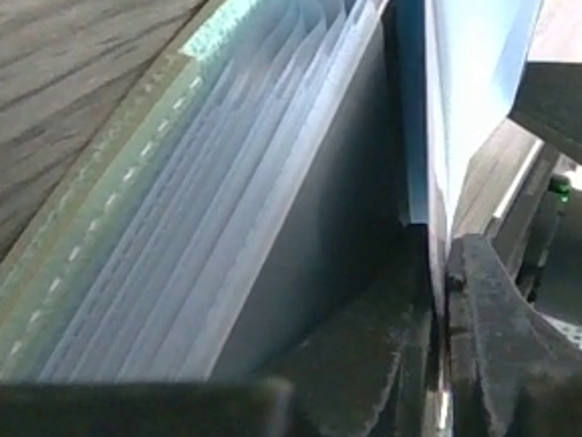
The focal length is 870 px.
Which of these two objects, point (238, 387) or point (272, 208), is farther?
point (272, 208)

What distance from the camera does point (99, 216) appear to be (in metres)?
0.08

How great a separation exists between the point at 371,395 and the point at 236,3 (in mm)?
42

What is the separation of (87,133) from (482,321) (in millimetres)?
46

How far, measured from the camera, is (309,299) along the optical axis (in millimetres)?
100

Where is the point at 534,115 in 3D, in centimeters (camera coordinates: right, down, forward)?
(5.8, -2.4, 19.9)

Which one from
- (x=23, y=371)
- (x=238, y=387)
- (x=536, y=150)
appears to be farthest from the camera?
(x=536, y=150)

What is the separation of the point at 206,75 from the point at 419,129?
43mm

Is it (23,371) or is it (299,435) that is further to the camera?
(23,371)

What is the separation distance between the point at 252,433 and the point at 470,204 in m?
0.25

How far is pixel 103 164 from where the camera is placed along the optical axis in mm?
82

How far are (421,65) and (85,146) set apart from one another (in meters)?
0.05

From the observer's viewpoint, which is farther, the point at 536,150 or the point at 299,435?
the point at 536,150

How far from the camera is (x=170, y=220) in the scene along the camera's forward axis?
0.280 feet

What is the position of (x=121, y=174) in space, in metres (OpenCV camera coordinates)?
(-0.015, -0.004, 0.083)

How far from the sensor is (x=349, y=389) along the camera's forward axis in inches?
3.14

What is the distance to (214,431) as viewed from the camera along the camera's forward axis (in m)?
0.04

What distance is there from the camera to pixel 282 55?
0.10 meters

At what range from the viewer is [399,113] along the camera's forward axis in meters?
0.12

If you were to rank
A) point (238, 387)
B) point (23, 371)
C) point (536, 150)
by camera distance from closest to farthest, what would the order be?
point (238, 387) → point (23, 371) → point (536, 150)

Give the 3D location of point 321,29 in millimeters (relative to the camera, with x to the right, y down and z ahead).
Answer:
(4, -22, 102)

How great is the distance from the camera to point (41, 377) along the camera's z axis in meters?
0.08
